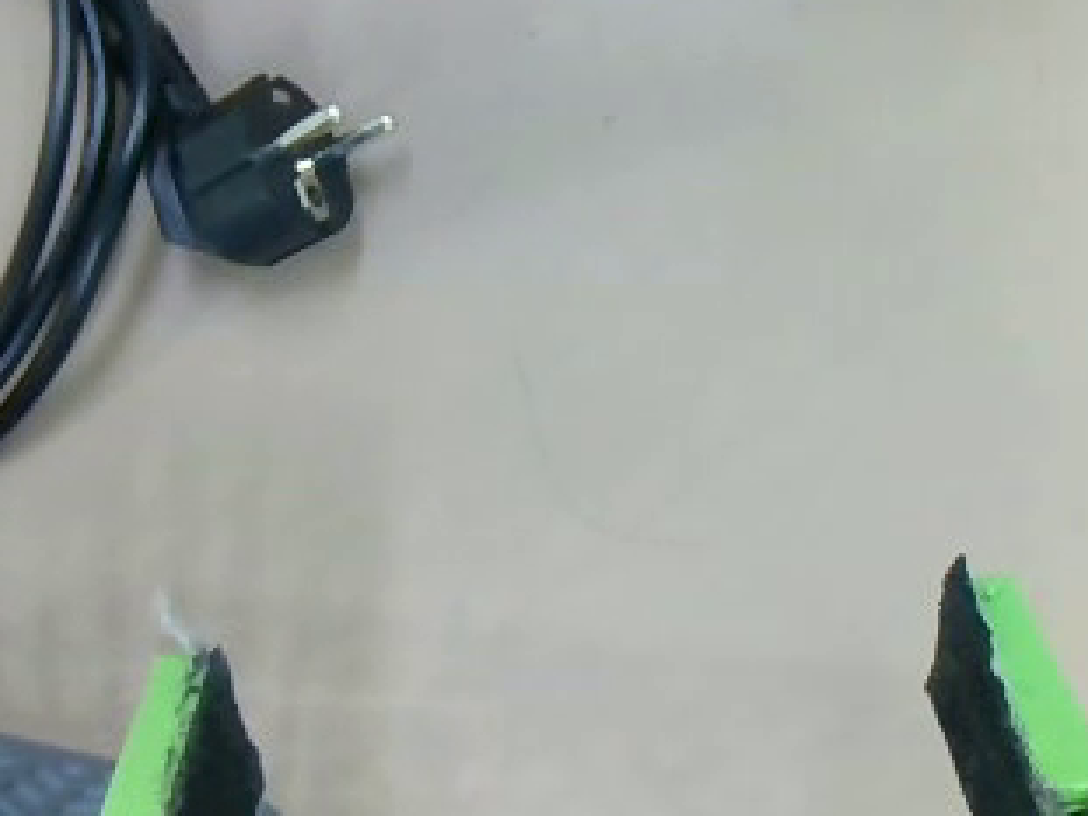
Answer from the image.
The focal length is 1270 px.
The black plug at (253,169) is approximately 4.3 cm in width.
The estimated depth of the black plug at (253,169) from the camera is 25.3 cm.
